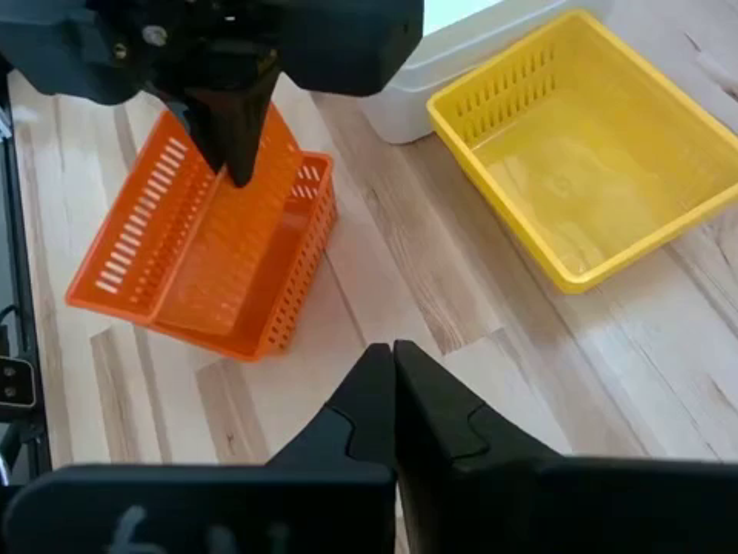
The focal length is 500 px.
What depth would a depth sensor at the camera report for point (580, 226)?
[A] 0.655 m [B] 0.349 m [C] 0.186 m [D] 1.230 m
B
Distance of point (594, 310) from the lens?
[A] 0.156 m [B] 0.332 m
B
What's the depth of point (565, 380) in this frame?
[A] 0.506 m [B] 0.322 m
B
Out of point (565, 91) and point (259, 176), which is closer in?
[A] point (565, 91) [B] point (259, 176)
B
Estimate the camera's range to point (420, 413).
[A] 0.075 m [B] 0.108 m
A
